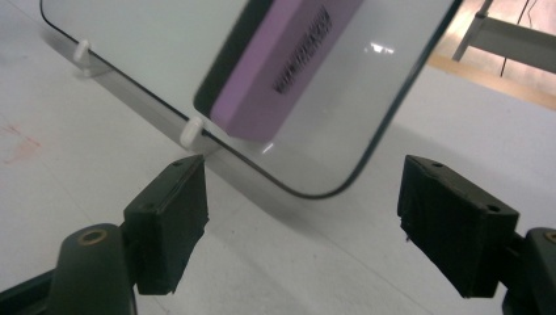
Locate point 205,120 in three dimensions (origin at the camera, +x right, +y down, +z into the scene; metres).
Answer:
(-0.051, -0.027, 0.202)

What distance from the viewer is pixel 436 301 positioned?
0.527 ft

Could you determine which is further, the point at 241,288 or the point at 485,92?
the point at 485,92

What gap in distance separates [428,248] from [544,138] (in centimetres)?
29.9

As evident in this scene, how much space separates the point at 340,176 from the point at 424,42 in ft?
0.269

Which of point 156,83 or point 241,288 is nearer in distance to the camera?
point 241,288

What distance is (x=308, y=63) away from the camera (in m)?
0.159

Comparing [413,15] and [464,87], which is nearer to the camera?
[413,15]

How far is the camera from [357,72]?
0.160 meters

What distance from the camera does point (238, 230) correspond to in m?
0.181

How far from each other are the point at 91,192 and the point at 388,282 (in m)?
0.200

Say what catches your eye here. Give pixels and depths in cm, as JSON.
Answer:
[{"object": "eraser", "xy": [278, 62], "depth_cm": 13.8}]

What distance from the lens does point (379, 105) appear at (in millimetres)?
154

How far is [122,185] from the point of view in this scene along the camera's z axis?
199 millimetres

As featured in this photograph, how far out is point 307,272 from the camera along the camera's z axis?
0.165 m

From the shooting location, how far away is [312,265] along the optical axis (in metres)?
0.168

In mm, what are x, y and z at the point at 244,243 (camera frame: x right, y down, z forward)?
(-20, 52, 174)

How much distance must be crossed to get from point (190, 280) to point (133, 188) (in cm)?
8.1
